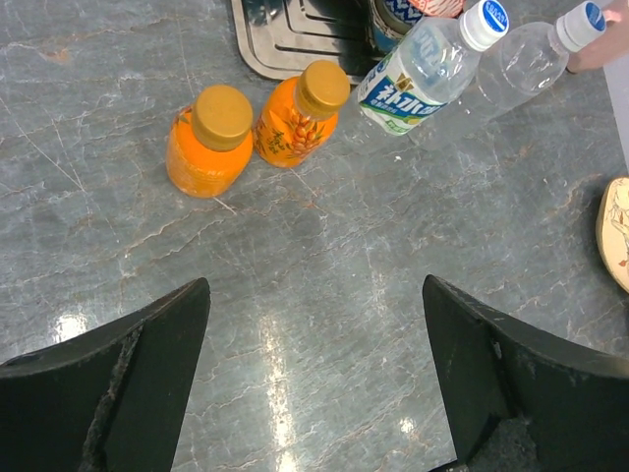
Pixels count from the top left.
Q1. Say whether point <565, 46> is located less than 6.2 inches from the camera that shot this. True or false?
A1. false

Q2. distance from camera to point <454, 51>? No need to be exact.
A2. 11 inches

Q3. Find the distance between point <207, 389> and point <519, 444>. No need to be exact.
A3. 12 inches

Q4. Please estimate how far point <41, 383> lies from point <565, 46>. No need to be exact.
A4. 16 inches

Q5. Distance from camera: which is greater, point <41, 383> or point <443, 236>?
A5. point <443, 236>

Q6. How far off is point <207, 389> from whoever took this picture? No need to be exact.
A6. 13 inches

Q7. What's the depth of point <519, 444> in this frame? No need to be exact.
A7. 3 inches

